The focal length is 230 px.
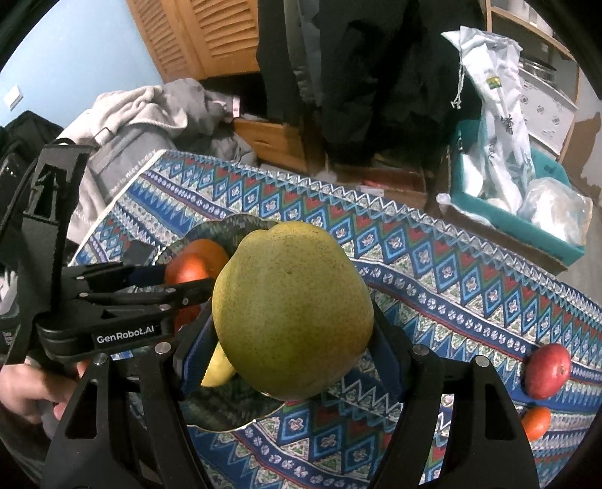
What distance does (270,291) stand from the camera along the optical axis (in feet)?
0.25

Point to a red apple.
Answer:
[548, 371]

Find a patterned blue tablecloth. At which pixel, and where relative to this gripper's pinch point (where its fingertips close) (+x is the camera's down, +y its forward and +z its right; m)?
(433, 263), offset (-0.014, 0.087, 0.152)

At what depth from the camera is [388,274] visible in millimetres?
214

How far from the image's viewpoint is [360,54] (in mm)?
284

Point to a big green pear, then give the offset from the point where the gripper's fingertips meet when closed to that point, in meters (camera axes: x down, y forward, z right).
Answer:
[294,309], offset (-0.015, -0.055, 0.000)

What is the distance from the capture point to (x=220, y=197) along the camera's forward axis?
358 mm

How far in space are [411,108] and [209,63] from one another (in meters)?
0.67

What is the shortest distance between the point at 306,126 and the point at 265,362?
2.384ft

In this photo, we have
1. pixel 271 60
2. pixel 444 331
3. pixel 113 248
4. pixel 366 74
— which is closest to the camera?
pixel 444 331

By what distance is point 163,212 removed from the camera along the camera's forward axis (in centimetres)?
37.5

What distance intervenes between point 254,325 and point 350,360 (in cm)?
4.1

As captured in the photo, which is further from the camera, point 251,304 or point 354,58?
point 354,58

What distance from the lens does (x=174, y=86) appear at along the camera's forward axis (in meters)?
0.59

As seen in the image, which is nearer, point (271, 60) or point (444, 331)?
point (444, 331)

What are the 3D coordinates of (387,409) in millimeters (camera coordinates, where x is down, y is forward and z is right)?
(151, 159, 88)

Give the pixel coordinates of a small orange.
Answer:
[536,423]

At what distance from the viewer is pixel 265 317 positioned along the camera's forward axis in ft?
0.24

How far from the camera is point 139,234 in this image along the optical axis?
1.212 ft

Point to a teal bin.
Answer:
(526, 225)

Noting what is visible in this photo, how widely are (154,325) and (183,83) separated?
83.8cm

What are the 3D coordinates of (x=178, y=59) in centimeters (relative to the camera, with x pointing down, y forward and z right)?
(-73.3, 62.6, -44.7)
